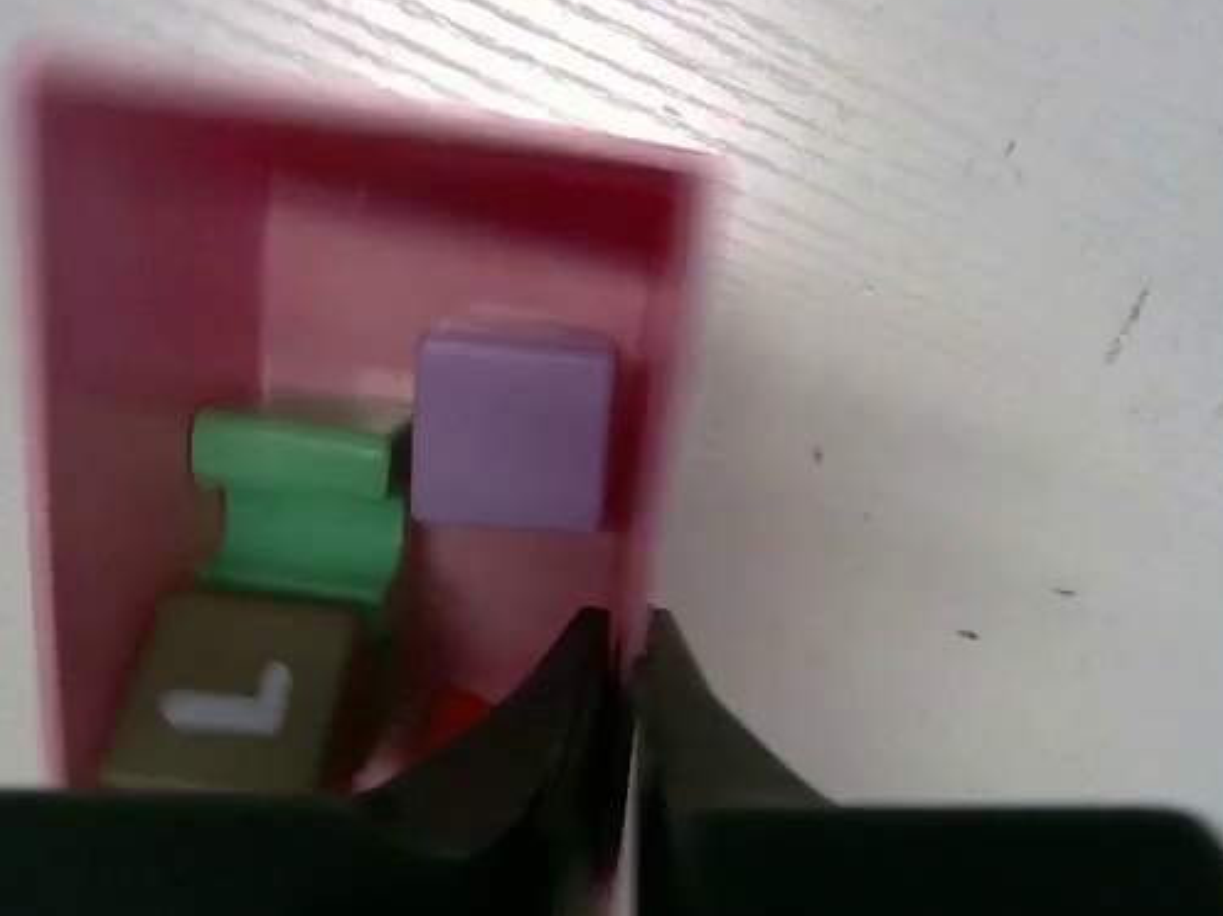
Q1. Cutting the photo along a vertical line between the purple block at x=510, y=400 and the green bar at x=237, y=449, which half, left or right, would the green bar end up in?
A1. left

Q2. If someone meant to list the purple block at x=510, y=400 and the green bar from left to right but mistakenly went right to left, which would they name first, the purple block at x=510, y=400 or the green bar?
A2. the purple block

